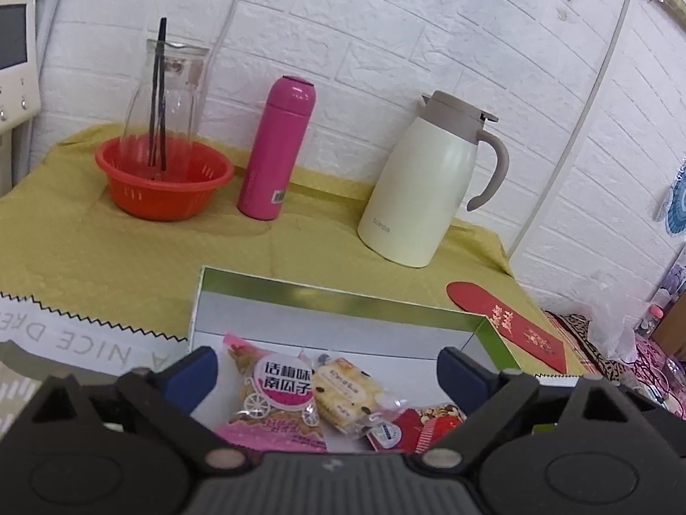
If the cream thermos jug at column 421, row 187 tows the pink bottle at column 292, row 95 behind it, which way is the pair heading in the image, left or right? Right
Would 'it's to the left of the cream thermos jug at column 421, row 187' be a correct hint for locating the pink bottle at column 292, row 95 in this photo? Yes
